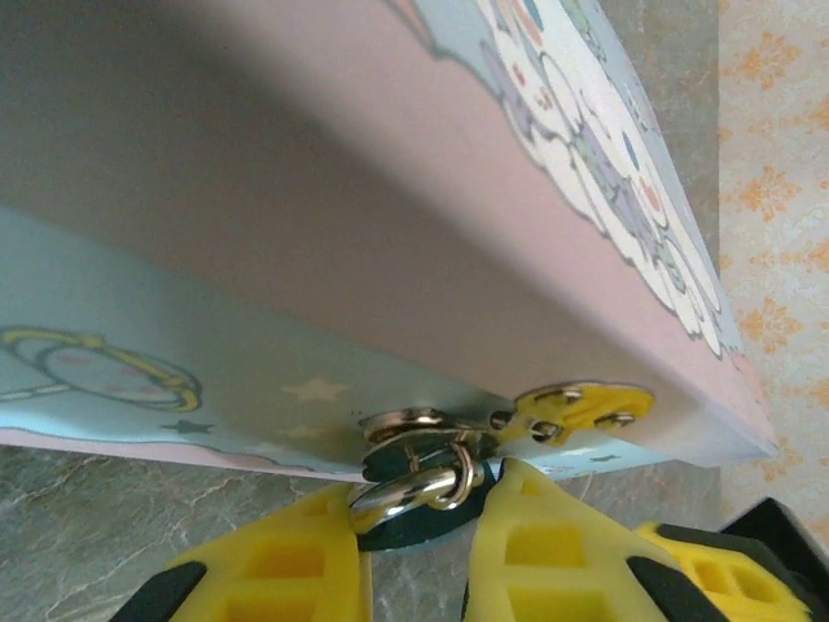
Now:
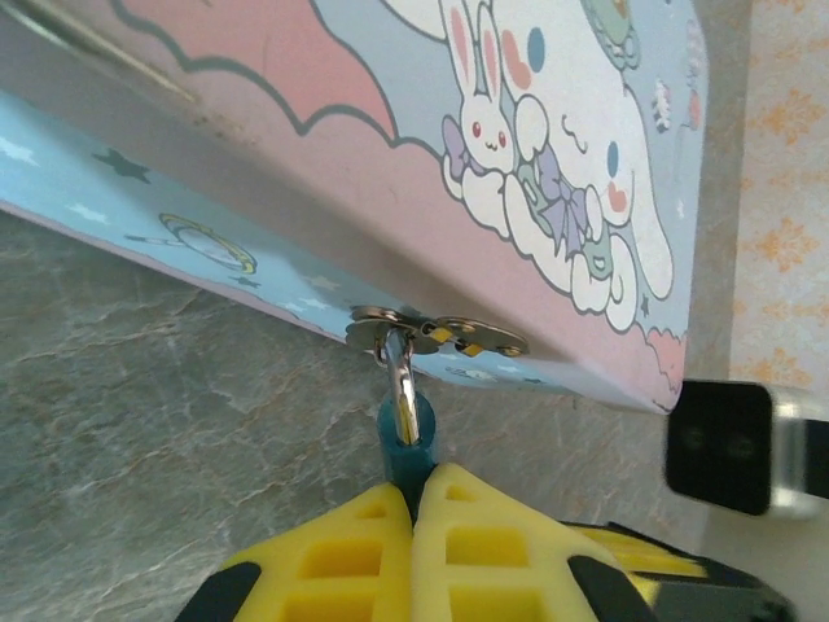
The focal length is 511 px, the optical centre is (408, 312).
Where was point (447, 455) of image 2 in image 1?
hidden
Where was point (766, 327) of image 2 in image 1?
[754, 278]
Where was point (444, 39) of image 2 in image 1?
out of view
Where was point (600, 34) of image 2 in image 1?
moved
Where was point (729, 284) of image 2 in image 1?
[714, 237]
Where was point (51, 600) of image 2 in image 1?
out of view
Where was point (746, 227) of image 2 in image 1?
[728, 178]
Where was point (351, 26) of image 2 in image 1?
out of view
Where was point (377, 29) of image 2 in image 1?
out of view
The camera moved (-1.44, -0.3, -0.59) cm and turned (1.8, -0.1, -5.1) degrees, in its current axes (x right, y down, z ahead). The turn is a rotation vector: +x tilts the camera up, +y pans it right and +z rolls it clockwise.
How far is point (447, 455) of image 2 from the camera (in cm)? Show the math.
Same point in image 1: hidden, so can't triangulate
Depth by eye ~ 20.1 cm
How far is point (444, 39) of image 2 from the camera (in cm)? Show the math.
Same point in image 1: out of view, so can't triangulate
Depth by eye ~ 6.6 cm
